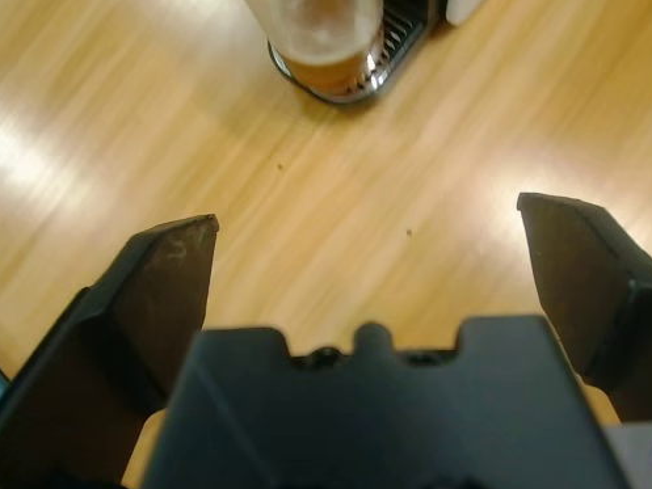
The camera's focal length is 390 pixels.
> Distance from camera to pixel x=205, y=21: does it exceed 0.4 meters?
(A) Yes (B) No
B
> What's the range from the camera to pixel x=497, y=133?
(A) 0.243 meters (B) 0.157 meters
A
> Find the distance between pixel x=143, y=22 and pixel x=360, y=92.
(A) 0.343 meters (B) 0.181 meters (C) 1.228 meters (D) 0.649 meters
B
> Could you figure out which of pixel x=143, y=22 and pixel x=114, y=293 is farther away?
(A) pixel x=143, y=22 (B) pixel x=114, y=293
A
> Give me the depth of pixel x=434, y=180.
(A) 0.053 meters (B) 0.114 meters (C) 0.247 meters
C
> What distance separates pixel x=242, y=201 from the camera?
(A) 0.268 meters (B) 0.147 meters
A
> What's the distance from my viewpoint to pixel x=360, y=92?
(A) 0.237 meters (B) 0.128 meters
A
